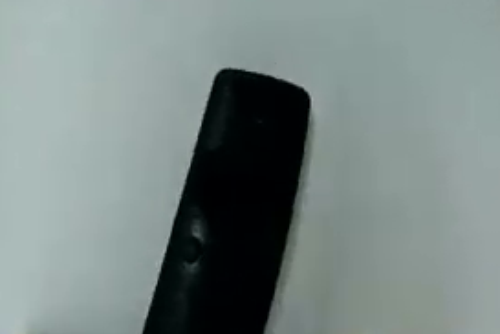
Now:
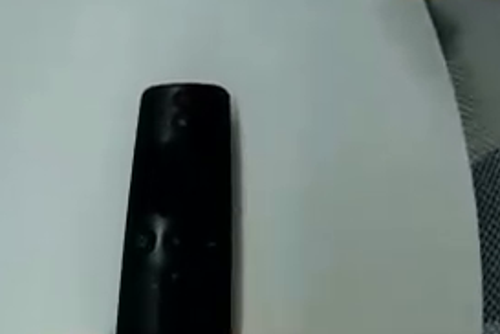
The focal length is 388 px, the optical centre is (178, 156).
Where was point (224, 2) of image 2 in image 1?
out of view
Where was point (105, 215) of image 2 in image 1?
[425, 242]
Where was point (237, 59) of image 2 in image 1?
[449, 57]
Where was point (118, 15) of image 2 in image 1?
[328, 8]
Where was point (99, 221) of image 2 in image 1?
[423, 249]
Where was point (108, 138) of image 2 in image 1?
[399, 162]
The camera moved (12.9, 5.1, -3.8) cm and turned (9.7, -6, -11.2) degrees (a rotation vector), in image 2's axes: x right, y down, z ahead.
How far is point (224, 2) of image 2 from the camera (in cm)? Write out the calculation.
Same point in image 1: out of view, so can't triangulate
Depth by eye ≈ 20.2 cm
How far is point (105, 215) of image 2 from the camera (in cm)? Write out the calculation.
Same point in image 1: (425, 242)
Lens distortion: too large to triangulate
Depth by eye ≈ 14.7 cm
